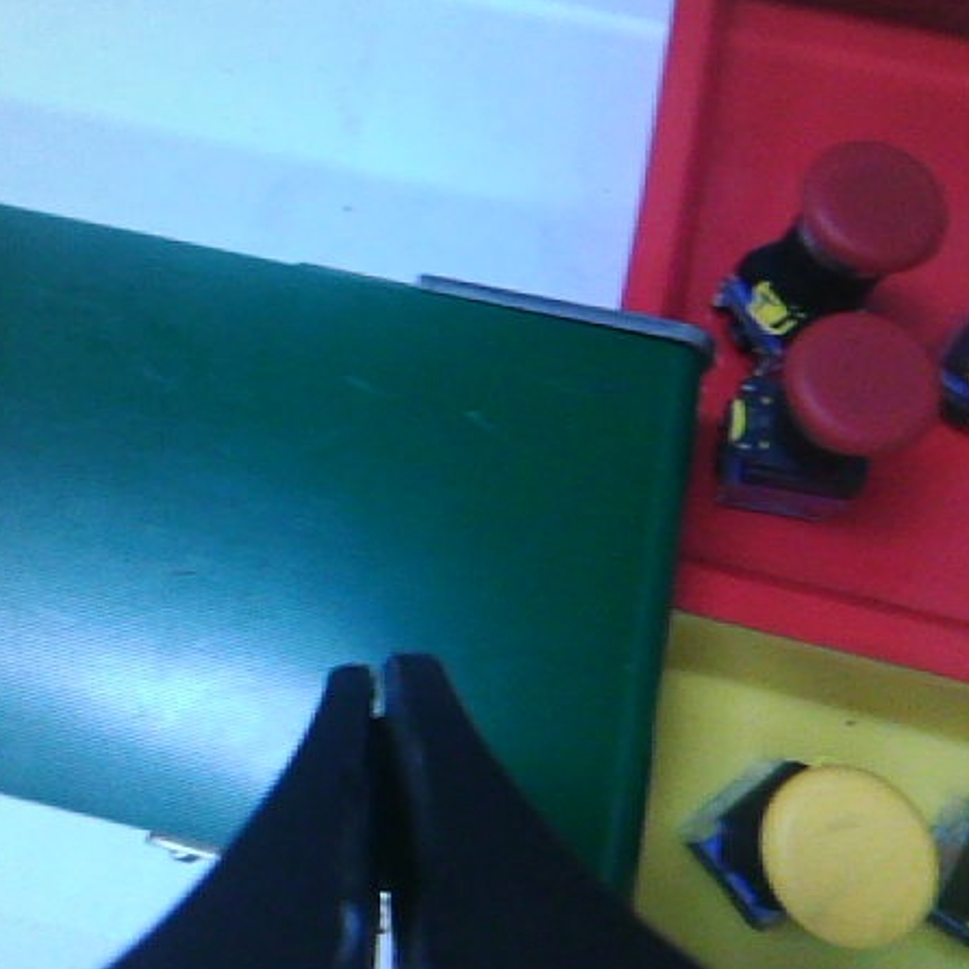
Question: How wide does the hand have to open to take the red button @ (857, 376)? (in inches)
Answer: 1.4 inches

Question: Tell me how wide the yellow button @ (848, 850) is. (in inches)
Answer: 1.4 inches

